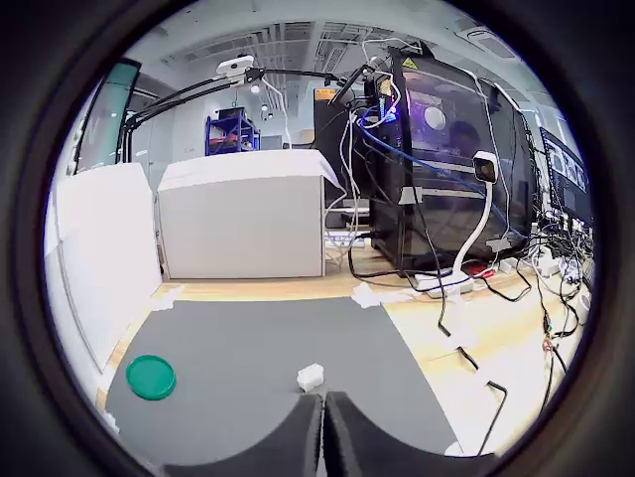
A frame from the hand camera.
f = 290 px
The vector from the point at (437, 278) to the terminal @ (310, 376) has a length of 0.315 m.
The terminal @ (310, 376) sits 0.251 m from the camera.
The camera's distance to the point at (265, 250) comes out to 0.520 m.
